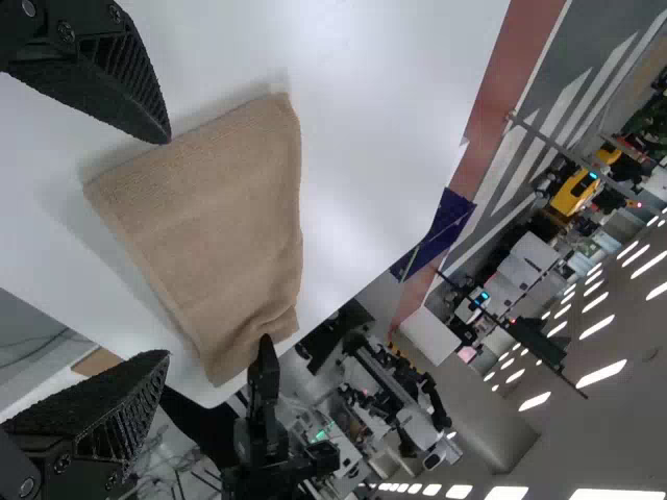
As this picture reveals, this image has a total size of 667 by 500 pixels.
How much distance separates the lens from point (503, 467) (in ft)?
18.895

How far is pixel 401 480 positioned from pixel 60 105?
7.972 metres

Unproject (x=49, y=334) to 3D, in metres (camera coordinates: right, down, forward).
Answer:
(-1.045, 0.328, 1.494)

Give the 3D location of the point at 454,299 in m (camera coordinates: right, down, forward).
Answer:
(2.395, 1.049, 8.028)

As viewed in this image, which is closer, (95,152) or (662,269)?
(95,152)

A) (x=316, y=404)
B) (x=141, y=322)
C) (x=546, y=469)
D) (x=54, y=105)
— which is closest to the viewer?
(x=54, y=105)

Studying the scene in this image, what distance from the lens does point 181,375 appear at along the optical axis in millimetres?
583

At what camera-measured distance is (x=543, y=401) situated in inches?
258.21

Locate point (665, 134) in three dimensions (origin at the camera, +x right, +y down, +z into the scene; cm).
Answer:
(627.3, -210.2, 764.1)

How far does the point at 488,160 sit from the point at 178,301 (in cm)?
401.8

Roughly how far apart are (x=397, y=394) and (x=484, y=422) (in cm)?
380.5

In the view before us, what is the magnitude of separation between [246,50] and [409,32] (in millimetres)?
189

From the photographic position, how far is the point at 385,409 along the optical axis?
3534 millimetres

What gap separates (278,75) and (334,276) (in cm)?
44.6

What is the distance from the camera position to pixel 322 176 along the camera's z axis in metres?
0.478

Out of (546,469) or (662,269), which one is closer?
(546,469)

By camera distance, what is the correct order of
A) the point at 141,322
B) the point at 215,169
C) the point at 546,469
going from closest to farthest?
the point at 215,169, the point at 141,322, the point at 546,469

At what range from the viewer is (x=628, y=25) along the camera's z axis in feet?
13.032

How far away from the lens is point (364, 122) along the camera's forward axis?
0.460 meters

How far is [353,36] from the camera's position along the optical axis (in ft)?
1.168

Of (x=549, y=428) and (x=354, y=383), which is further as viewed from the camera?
(x=549, y=428)

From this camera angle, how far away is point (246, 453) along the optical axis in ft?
1.794

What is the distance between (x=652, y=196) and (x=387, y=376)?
825.4cm
